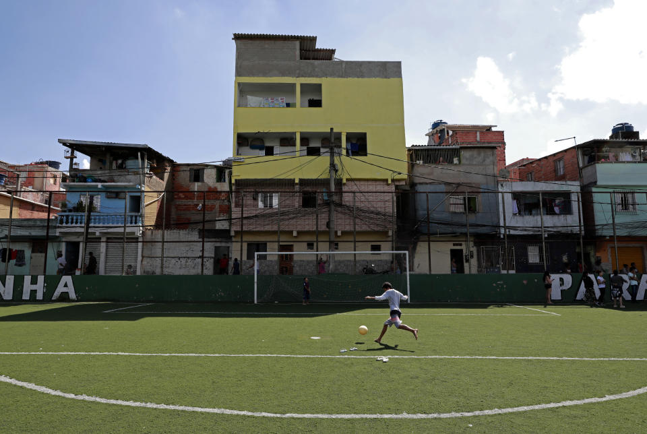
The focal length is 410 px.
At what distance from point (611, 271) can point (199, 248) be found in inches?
1299

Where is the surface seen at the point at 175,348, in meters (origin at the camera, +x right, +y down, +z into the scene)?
(-3.52, 3.14, 9.86)

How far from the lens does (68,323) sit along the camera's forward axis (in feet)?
47.2

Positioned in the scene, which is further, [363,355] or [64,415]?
[363,355]

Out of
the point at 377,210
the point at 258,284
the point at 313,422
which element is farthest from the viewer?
the point at 377,210

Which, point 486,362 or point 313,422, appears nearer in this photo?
point 313,422

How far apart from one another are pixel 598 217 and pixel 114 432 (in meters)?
36.9

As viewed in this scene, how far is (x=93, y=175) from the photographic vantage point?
33.9m

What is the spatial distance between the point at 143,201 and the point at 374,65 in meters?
22.0

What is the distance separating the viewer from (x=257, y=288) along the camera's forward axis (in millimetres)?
22875

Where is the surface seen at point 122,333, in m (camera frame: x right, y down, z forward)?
(-5.96, 3.44, 12.26)

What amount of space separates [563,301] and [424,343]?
52.2ft

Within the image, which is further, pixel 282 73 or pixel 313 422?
pixel 282 73

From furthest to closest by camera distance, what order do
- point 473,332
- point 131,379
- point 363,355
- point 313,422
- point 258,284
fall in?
point 258,284 → point 473,332 → point 363,355 → point 131,379 → point 313,422

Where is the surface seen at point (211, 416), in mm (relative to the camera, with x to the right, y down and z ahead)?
(-1435, 2555, 5293)

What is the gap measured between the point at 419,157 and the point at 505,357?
27.5 meters

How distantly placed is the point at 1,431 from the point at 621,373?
30.7 ft

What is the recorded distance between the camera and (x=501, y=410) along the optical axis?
5.46m

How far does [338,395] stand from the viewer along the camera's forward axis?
20.1ft

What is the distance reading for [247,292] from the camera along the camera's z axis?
23.2m

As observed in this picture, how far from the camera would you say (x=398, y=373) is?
7.46 m

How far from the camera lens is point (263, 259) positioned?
99.7 ft

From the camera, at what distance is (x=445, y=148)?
113 feet
